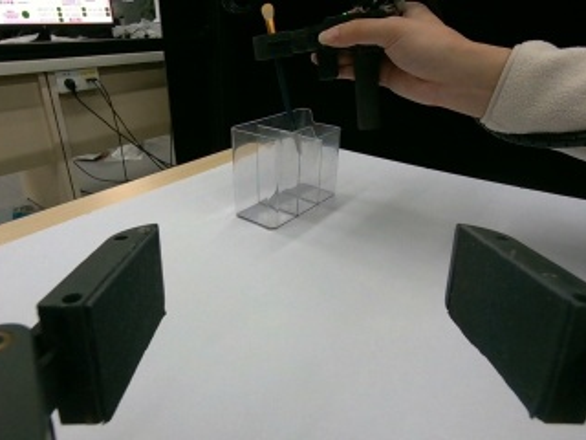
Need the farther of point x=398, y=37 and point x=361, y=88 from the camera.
point x=361, y=88
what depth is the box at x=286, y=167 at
approx. 40.6 centimeters
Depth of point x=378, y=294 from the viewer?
approx. 33.3 centimeters
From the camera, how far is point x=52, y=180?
approx. 161.9 centimeters
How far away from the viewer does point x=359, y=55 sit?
approx. 39.1 centimeters
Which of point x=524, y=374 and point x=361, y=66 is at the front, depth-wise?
point x=524, y=374
